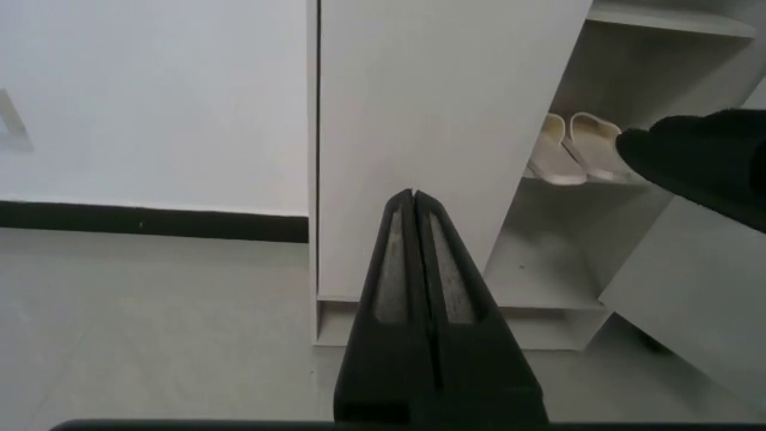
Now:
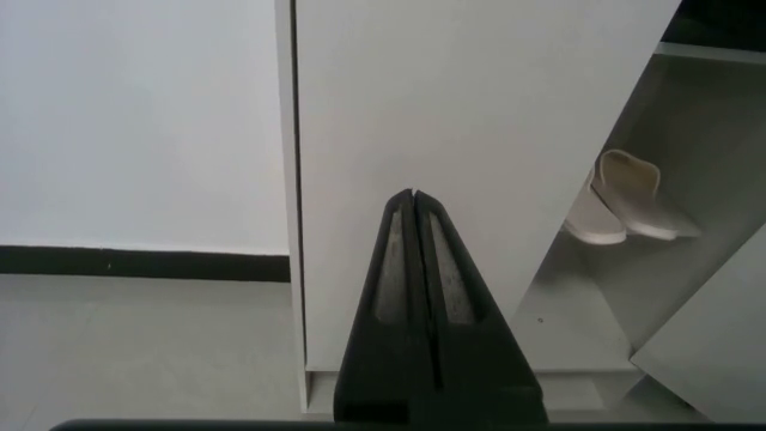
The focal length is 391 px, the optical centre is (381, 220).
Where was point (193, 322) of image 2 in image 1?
[218, 274]
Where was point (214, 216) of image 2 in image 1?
[239, 178]
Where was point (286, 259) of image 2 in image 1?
[304, 220]
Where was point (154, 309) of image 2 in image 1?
[183, 262]
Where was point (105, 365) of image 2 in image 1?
[141, 308]
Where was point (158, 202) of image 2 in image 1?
[188, 164]
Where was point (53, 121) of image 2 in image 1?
[96, 85]
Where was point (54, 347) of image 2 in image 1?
[95, 291]
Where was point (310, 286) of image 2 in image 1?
[330, 228]
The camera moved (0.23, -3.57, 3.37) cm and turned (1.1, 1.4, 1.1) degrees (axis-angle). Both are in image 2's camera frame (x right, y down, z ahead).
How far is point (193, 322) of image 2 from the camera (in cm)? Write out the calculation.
In image 1: (218, 274)
Lens distortion: small
Corrected for the turn = (218, 274) rotated by (-1.1, -1.4, -1.1) degrees = (207, 286)
Parallax in y = 286 - 322 = -36 px
Pixels from centre = 286 - 220 = 66 px
Depth = (focal length × move down - pixels from centre × move ahead) / parallax = (391 × (-3.57) - 66 × 3.37) / (-36) = (-1395.87 - 222.42) / (-36) = -1618.29 / (-36) = 45.0 cm
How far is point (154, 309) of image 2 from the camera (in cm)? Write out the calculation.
In image 1: (183, 262)
Lens distortion: small
Corrected for the turn = (183, 262) rotated by (-1.1, -1.4, -1.1) degrees = (171, 274)
Parallax in y = 274 - 309 = -35 px
Pixels from centre = 274 - 220 = 54 px
Depth = (focal length × move down - pixels from centre × move ahead) / parallax = (391 × (-3.57) - 54 × 3.37) / (-35) = (-1395.87 - 181.98) / (-35) = -1577.85 / (-35) = 45.1 cm
